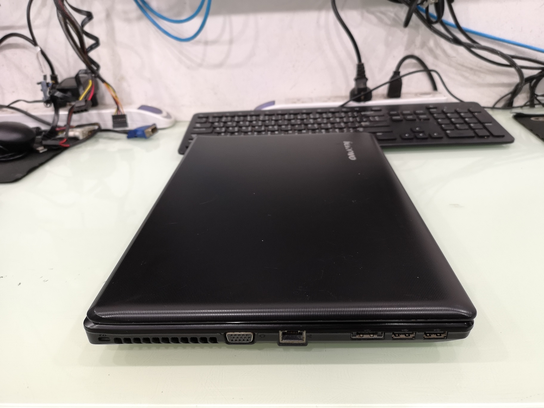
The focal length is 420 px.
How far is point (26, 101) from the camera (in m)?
0.70
